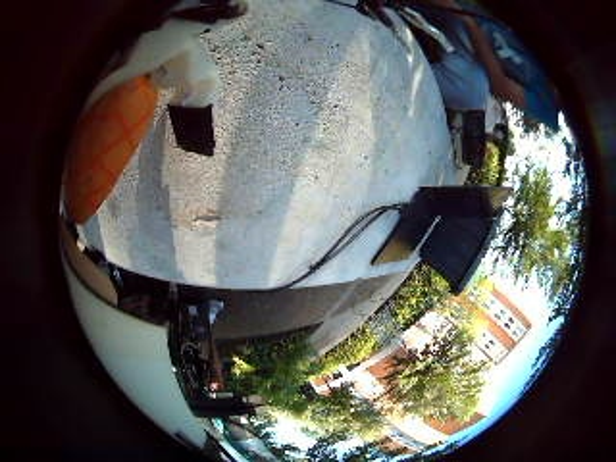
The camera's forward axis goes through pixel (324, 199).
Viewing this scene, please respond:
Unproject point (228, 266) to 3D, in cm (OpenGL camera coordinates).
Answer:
(-12.6, -7.3, -16.9)

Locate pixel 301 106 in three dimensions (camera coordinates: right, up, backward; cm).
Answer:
(-2.0, 10.5, -12.3)

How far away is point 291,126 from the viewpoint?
128 millimetres

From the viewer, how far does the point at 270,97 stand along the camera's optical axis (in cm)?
10.5

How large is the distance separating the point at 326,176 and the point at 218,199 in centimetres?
12.5

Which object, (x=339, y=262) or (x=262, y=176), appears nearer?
(x=262, y=176)

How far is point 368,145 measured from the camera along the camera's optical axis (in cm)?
18.7

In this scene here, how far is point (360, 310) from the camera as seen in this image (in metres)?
2.600

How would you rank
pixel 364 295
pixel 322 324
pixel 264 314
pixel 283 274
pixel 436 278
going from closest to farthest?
pixel 283 274 → pixel 264 314 → pixel 322 324 → pixel 364 295 → pixel 436 278

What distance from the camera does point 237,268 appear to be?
178 mm

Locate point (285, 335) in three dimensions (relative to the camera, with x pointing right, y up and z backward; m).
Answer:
(-0.476, -1.672, -1.552)

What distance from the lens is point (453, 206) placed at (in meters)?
0.368

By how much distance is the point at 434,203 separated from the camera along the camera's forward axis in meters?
0.383

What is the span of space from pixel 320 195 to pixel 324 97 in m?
0.117

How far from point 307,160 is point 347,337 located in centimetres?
529.4

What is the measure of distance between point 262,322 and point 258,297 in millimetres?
480

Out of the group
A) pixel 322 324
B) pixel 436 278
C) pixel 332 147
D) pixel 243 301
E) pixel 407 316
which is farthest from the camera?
pixel 407 316

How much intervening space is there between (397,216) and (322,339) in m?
3.483

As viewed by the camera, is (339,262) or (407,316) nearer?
(339,262)

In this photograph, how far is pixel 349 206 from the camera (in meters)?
0.226

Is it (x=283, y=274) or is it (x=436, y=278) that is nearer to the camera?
(x=283, y=274)

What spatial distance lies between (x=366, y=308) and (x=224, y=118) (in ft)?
11.932

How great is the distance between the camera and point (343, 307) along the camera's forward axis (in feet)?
6.382
